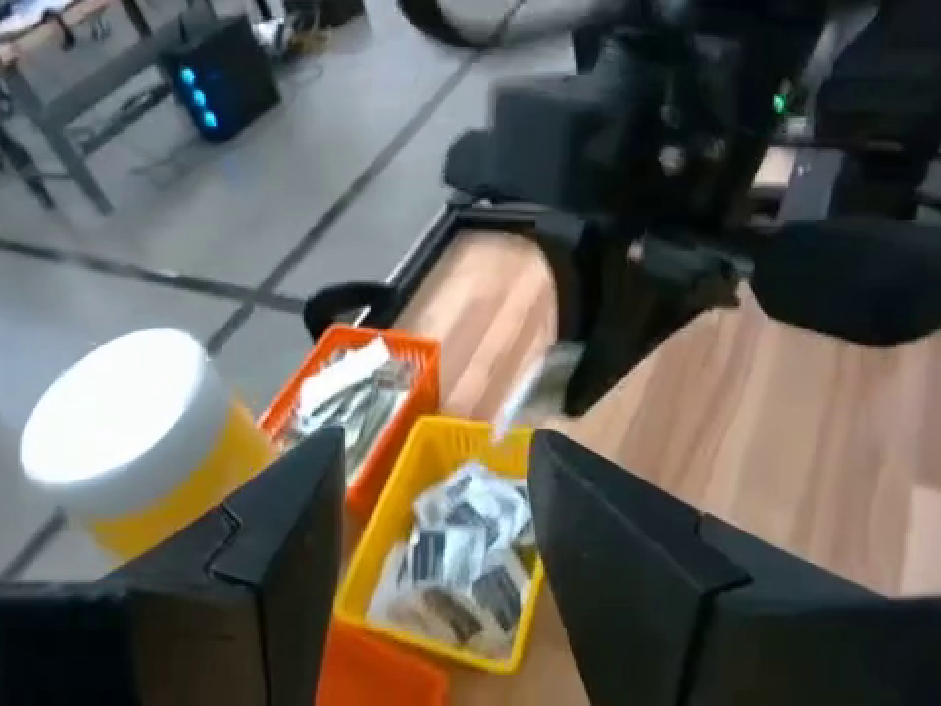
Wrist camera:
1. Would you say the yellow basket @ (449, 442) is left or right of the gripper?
right
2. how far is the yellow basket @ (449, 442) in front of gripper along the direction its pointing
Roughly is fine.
0.31 m
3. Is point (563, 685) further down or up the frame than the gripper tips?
down
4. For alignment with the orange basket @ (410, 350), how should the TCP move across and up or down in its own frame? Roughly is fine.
0.01 m to the right, 0.12 m down
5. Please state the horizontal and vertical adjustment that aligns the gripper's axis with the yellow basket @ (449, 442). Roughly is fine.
0.04 m to the right, 0.16 m down
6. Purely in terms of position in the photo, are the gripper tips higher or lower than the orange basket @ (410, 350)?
lower
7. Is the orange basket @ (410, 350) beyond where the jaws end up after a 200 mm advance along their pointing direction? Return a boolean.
true
